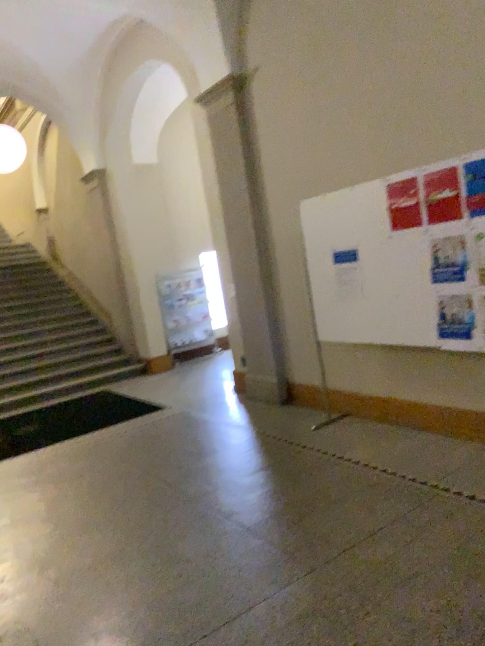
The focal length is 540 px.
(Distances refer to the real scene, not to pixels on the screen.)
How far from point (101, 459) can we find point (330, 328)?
2.22 meters

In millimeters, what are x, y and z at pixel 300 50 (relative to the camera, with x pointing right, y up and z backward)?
(505, 2262, -4559)

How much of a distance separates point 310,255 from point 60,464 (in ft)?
9.06

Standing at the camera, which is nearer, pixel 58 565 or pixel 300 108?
pixel 58 565

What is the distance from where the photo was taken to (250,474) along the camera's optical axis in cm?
374

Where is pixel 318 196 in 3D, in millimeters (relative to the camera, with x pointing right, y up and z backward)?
(640, 991, -4453)

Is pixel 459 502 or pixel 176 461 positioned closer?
pixel 459 502

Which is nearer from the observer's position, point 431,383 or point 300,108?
point 431,383

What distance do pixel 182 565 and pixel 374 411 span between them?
236 cm

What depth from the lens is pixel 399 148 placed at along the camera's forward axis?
156 inches

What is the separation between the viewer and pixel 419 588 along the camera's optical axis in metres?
2.28

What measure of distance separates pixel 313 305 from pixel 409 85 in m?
1.86

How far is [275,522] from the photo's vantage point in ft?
9.90

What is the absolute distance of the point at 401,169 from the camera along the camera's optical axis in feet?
13.0

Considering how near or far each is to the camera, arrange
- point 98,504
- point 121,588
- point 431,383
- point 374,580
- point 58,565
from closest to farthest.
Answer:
point 374,580 < point 121,588 < point 58,565 < point 98,504 < point 431,383

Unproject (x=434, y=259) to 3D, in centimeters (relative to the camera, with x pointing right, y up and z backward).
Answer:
(128, 37, -356)

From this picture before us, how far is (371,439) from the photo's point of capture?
4055 millimetres

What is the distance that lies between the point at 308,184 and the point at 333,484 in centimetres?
267

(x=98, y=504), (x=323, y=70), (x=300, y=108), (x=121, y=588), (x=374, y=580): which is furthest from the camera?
(x=300, y=108)

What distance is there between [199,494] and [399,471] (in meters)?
1.30

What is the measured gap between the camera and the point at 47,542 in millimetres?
3174

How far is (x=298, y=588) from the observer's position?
240cm

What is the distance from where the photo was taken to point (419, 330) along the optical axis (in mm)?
3770
